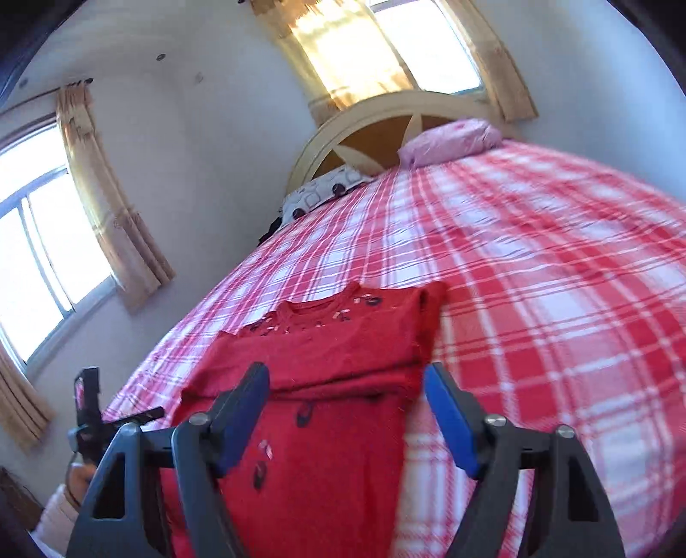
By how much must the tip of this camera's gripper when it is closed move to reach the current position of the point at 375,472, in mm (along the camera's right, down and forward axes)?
(21, 97, 37)

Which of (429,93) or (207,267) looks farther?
(207,267)

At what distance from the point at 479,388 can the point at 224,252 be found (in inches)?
85.62

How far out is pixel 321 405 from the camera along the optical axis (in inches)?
9.87

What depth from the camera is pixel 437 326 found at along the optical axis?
0.274 metres

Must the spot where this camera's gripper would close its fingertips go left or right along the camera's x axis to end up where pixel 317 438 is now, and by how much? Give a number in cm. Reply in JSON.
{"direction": "left", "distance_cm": 2.7}

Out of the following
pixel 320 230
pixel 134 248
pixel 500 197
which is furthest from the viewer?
pixel 134 248

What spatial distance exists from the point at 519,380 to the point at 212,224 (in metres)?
2.266

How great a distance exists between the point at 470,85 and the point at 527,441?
2.128m

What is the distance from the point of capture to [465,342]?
0.779 ft

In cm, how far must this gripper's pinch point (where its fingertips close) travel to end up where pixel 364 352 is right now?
14.9

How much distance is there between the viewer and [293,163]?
1898mm

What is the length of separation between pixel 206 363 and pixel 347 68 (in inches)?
78.46

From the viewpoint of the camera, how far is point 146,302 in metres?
1.346

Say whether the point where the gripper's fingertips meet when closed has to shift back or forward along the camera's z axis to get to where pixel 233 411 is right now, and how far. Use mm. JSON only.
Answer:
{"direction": "back", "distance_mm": 54}

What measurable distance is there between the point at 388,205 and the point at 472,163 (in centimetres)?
47.1

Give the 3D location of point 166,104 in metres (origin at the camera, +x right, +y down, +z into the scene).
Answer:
(-1.613, -1.707, 1.465)

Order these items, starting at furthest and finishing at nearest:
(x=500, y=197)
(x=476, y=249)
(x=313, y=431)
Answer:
(x=500, y=197) > (x=476, y=249) > (x=313, y=431)

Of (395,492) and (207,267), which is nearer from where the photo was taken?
(395,492)

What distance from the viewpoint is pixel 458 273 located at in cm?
35.0

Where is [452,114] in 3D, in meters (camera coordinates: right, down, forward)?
(0.716, -1.206, 1.349)

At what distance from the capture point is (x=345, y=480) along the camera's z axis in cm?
17.0

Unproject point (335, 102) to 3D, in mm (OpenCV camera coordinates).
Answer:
(-72, -1398, 1537)

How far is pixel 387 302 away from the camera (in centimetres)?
36.1

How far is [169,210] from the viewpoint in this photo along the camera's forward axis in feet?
5.168

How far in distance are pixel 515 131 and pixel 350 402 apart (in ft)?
6.461

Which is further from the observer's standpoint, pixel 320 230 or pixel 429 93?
pixel 429 93
